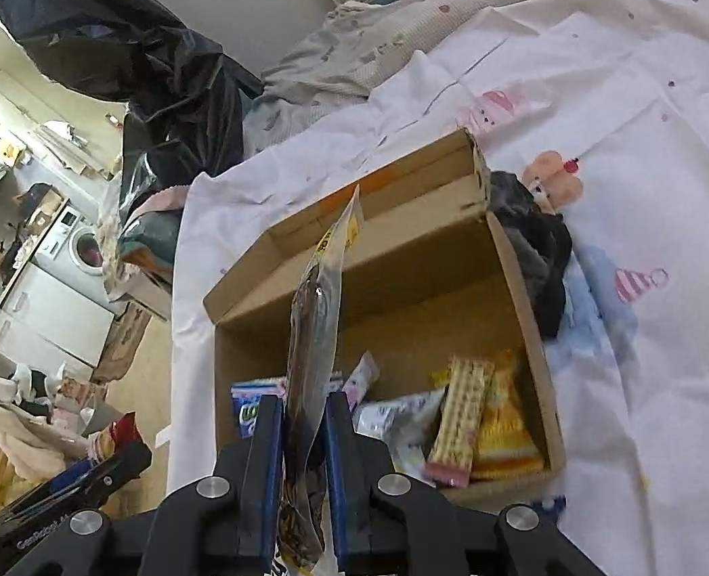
(1) Depth to the spot at pixel (560,309), please.
Solution: Close to 33.0 centimetres.
(2) How much farther into the scene does the spot at pixel (33,109) lie than the spot at pixel (118,402)?
Solution: My estimate is 47.5 centimetres.
(3) What is the true 3D distance from the spot at pixel (581,220) to the spot at pixel (118,402)?
Solution: Straight line: 229.0 centimetres.
(4) How far off is the spot at pixel (261,322) from whoever took this picture?
Solution: Roughly 40.0 centimetres.
(5) When you look at this picture and think about how far things are from the camera, which would you say is nearer, the spot at pixel (393,517) or the spot at pixel (48,405)?
Solution: The closer one is the spot at pixel (393,517).
(6) Estimate how far the spot at pixel (33,109) lies from the spot at pixel (560,309) in the physical scene.
Solution: I get 376.9 centimetres.
